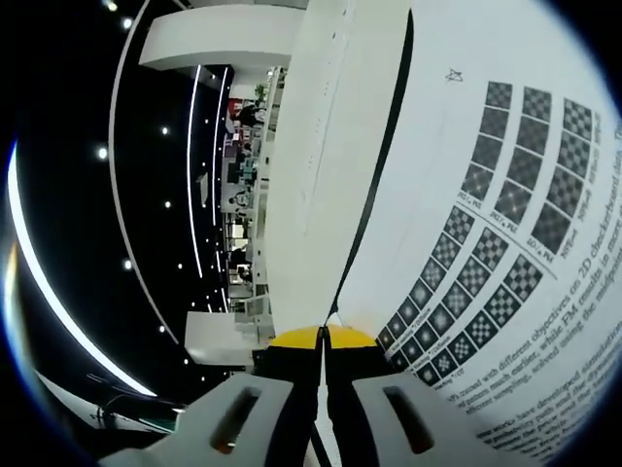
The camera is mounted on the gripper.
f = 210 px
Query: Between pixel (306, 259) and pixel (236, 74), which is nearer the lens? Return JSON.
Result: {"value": "pixel (306, 259)"}
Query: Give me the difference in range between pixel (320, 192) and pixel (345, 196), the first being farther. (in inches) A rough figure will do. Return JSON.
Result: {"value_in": 2}
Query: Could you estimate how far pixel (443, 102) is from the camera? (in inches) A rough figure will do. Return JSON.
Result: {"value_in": 2}
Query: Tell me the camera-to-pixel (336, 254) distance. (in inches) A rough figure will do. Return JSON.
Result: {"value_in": 6}
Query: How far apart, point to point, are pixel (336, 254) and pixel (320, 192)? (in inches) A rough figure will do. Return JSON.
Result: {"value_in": 3}
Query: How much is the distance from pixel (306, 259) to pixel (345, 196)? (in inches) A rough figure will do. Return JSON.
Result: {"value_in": 4}
